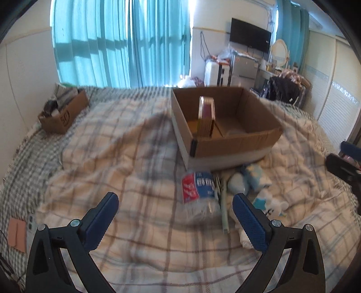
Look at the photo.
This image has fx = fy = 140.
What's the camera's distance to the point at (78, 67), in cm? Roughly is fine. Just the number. 70
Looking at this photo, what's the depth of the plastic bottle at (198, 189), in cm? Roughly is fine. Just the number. 21
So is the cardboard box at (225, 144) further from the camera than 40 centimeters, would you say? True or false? false
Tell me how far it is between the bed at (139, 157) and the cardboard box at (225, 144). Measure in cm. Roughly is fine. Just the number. 18
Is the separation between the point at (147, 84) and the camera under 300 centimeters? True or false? true
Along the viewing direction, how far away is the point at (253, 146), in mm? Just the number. 232
